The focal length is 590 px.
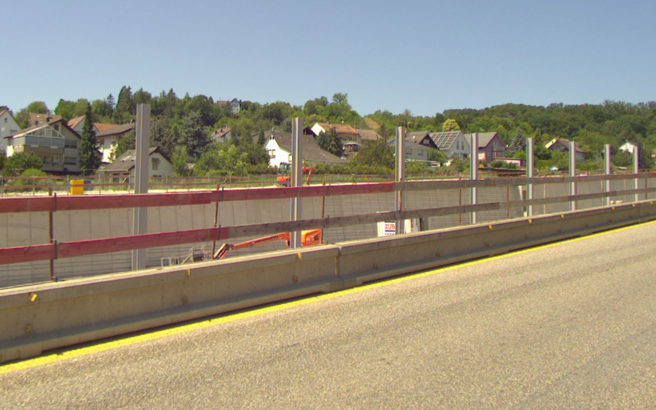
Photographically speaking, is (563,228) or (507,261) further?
(563,228)

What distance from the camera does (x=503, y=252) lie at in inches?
400

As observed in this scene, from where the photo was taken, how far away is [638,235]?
42.6ft

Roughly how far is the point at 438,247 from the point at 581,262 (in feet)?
7.00

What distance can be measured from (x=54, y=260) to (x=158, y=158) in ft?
135

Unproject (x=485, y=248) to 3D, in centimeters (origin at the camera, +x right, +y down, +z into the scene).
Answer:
(239, 63, 980)

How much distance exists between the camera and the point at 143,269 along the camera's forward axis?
35.2m

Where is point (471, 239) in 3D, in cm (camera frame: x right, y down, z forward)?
(214, 48, 959)

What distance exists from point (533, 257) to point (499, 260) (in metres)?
0.71

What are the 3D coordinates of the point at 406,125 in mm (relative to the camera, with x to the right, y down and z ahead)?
(2533, -2560, 20051)

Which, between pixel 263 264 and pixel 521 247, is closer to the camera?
pixel 521 247

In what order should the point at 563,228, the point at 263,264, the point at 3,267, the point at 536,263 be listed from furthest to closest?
the point at 263,264, the point at 3,267, the point at 563,228, the point at 536,263

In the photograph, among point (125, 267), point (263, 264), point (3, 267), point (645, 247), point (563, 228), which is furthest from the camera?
point (263, 264)

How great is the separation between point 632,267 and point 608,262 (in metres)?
0.44

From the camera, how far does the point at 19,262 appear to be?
30.0m

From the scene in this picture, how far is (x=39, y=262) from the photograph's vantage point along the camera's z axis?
3087cm

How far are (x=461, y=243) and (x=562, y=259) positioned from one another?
1.62m

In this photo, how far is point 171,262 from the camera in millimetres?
37446

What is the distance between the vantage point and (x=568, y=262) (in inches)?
373

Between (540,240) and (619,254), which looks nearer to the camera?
(619,254)

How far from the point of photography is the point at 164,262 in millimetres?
37022

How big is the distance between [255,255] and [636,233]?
32035 millimetres

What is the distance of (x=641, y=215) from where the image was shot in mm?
16007
